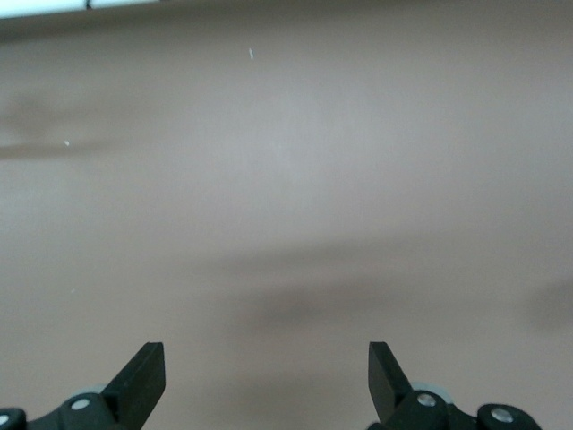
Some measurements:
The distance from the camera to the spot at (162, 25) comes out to 53 cm.
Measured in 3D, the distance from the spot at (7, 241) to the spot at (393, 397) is 69 cm.
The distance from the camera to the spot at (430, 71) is 52 cm.
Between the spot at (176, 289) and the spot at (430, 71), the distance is 53 cm.
